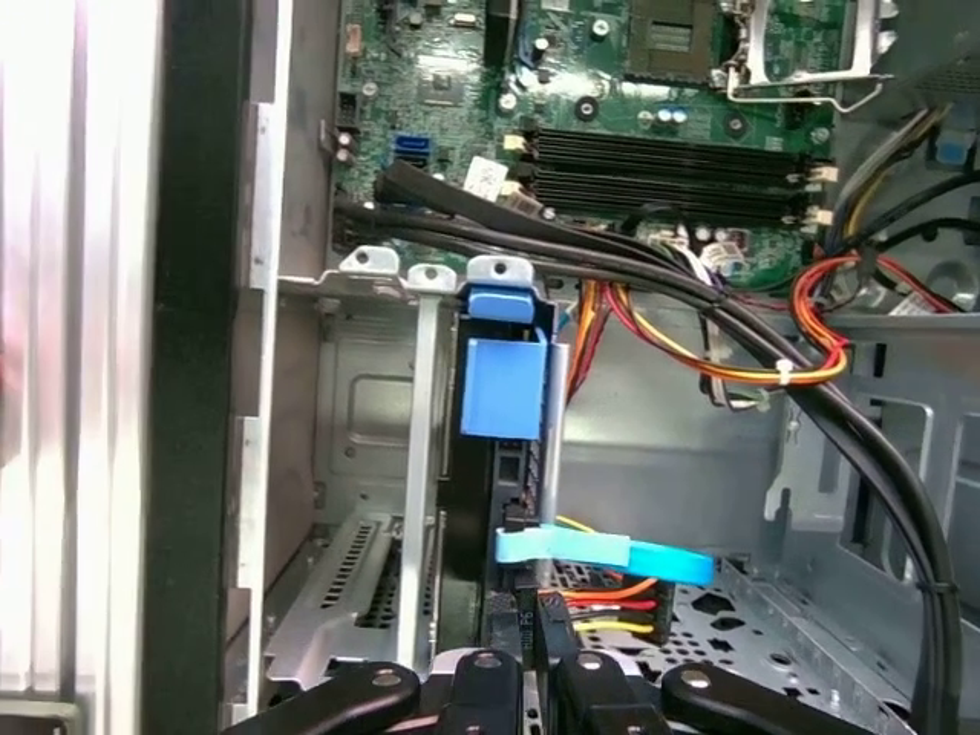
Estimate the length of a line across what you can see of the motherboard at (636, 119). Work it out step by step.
True size ≈ 23.9 cm
Edges: (342, 52), (825, 162)
Apparent size = √((825 - 342)² + (162 - 52)²) = 495 px
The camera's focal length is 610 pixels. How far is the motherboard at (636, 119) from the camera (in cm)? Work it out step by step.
Depth = focal length · true size / apparent size = 610 · 23.9 / 495 = 29.5 cm
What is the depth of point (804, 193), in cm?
29.1
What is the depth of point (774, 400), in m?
0.29
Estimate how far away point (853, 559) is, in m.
0.27
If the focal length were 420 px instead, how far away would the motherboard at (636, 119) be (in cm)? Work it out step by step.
Depth = focal length · true size / apparent size = 420 · 23.9 / 495 = 20.3 cm
